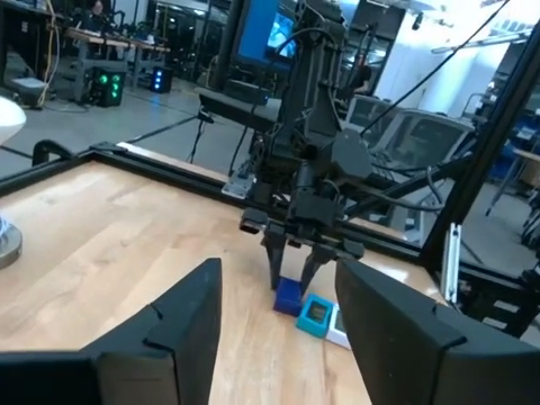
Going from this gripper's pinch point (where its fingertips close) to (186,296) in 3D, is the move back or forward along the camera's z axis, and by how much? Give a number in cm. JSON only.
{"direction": "back", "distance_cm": 3.3}

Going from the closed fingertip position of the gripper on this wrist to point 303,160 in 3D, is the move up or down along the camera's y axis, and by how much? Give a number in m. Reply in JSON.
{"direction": "up", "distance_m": 0.085}

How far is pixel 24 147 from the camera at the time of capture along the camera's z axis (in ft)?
9.134

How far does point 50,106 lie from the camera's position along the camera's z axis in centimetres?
400.0

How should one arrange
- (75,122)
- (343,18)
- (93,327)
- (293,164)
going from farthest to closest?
(75,122) > (293,164) > (343,18) > (93,327)

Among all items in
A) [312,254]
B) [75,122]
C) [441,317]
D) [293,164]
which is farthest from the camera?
[75,122]

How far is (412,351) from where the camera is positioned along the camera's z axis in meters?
0.068

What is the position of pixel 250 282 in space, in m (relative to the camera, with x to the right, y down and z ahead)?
(-0.028, 0.113, 0.510)

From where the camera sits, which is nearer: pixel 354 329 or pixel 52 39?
pixel 354 329

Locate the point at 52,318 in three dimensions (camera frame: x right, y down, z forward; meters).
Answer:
(-0.215, 0.115, 0.341)

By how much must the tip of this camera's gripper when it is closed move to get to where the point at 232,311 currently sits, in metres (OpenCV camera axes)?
(-0.049, 0.112, 0.331)

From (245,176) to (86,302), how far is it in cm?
52.3

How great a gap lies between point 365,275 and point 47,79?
200.14 inches

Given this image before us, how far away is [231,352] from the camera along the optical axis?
37.8 cm

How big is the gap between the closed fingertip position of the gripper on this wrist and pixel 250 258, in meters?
0.469

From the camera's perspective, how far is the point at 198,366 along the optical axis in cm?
7.4

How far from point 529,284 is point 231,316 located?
66.9cm

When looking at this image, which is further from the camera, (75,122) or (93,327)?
(75,122)

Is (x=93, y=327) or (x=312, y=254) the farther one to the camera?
(x=312, y=254)

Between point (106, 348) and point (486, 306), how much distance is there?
864 mm

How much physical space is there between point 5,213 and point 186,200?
304mm

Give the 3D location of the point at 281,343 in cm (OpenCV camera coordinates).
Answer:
(1.3, 16.2, 41.6)

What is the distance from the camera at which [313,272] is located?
1.709ft

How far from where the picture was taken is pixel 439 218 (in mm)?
736

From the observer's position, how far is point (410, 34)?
4.413 m

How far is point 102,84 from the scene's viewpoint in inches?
178.35

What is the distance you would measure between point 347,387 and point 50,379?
1.340 ft
